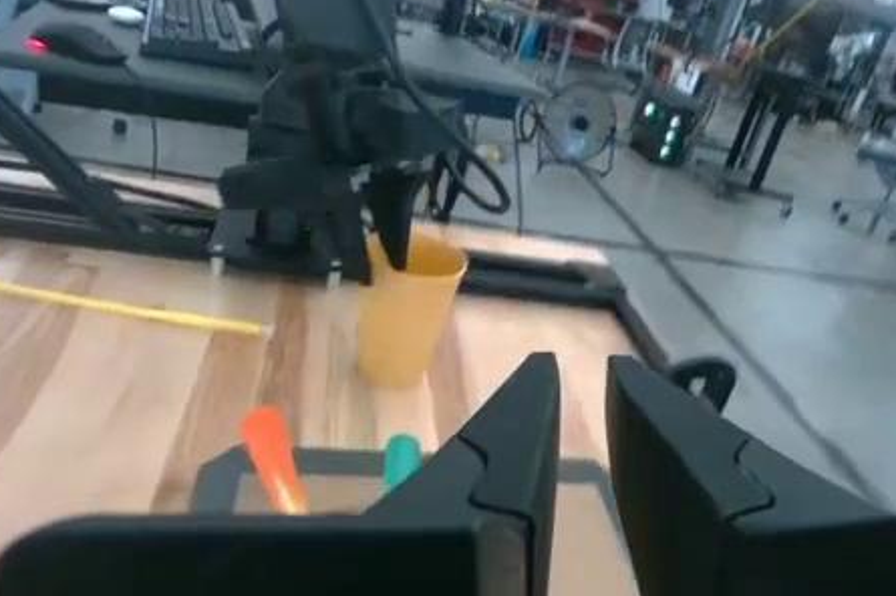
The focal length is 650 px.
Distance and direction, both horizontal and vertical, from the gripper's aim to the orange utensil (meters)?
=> 0.126 meters to the left; 0.120 meters down
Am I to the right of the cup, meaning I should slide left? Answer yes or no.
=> yes
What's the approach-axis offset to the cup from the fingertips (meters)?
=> 0.350 meters
